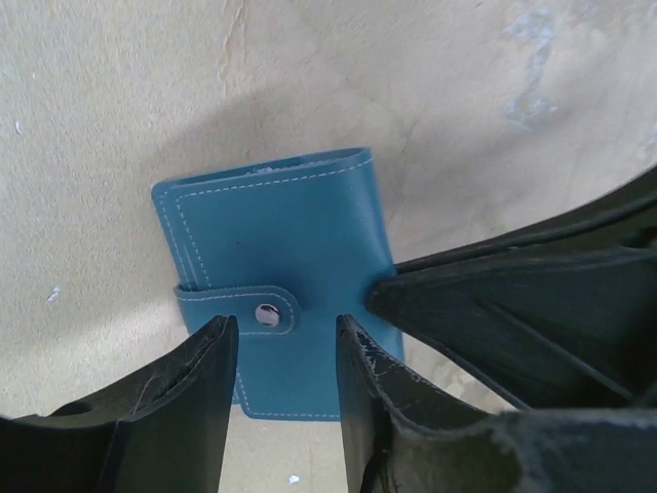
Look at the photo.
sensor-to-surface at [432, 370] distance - 25.3 cm
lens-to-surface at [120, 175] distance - 15.4 cm
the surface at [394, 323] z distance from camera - 15.4 cm
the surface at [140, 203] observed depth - 16.0 cm
